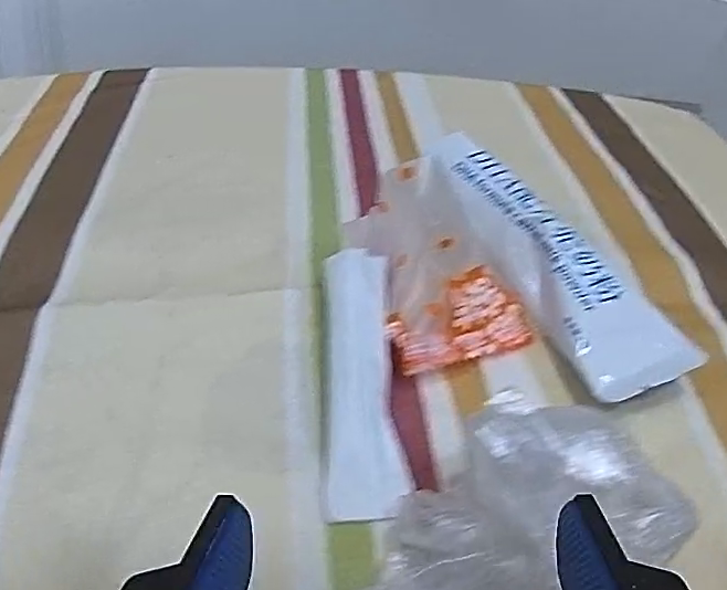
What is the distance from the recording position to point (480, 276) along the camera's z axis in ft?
0.77

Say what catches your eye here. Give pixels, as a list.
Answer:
- clear plastic wad (504, 535)

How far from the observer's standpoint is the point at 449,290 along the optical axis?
21.8 cm

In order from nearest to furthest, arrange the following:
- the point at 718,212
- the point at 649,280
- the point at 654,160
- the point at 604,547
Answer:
the point at 604,547
the point at 649,280
the point at 718,212
the point at 654,160

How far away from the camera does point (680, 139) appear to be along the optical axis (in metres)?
0.38

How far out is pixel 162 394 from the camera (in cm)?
20.0

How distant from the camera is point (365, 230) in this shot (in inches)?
9.21

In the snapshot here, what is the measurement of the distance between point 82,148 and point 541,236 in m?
0.22

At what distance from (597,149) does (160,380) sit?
0.26 metres

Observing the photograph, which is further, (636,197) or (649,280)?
(636,197)

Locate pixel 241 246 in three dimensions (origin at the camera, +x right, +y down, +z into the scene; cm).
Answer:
(-4.7, -1.9, 25.9)

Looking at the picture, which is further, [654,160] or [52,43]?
[52,43]

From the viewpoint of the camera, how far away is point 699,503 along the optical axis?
179mm

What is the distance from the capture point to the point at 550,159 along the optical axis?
333 millimetres

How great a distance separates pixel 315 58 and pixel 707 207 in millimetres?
323

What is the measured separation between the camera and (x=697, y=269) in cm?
27.2

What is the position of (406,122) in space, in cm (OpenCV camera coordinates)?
(2.2, -9.1, 35.1)

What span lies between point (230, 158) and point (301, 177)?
0.122ft
